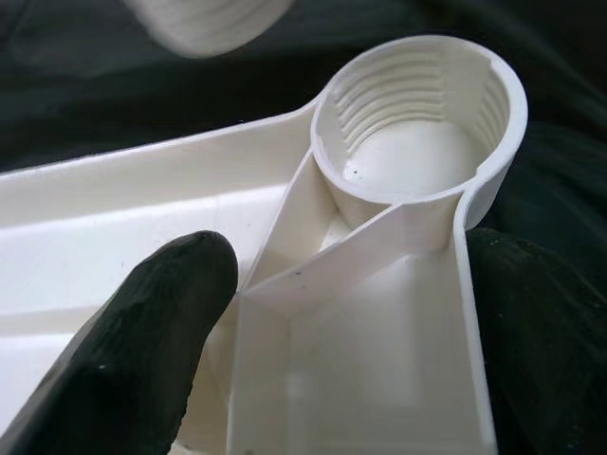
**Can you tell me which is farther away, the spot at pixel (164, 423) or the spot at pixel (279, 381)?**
The spot at pixel (279, 381).

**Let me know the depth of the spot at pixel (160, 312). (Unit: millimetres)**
About 65 millimetres.

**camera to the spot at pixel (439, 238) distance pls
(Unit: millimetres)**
About 98 millimetres.

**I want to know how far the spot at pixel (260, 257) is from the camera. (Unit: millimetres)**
About 104 millimetres.

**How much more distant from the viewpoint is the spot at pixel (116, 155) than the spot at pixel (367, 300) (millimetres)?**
About 38 millimetres.

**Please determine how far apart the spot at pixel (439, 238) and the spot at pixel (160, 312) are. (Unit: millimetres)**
About 68 millimetres.

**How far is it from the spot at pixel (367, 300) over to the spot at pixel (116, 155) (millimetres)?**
About 107 millimetres.

